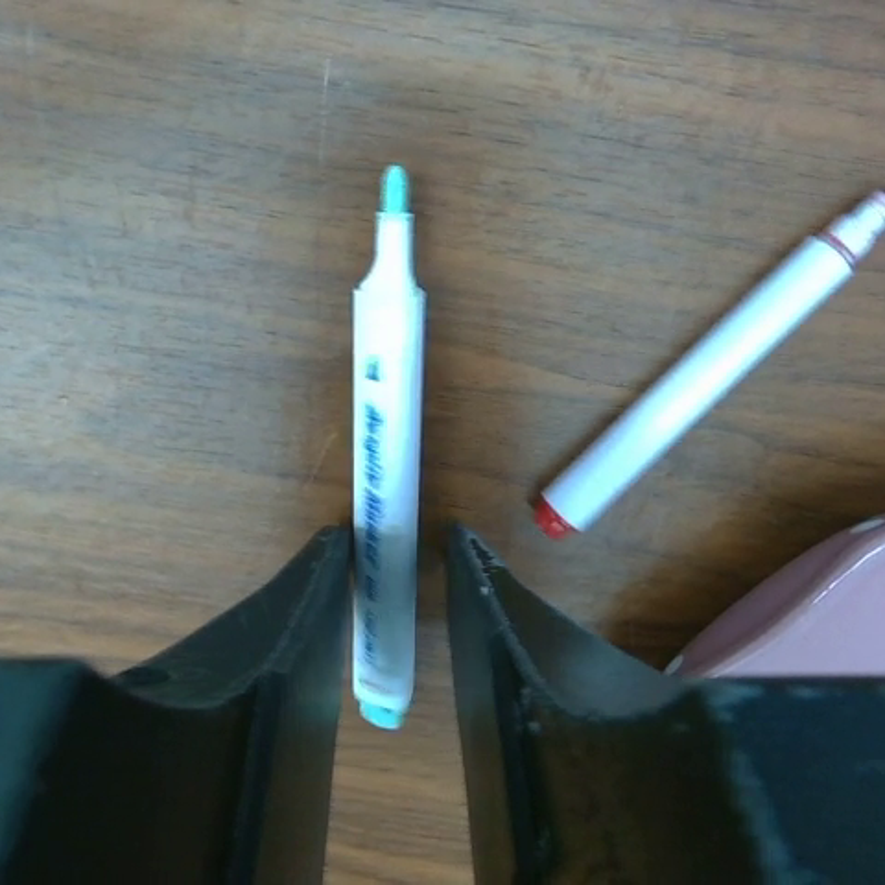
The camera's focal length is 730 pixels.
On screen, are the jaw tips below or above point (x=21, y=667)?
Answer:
Above.
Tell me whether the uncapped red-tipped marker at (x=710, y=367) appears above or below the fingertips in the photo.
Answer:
Above.
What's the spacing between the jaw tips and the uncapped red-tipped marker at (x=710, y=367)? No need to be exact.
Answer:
Approximately 7 centimeters.
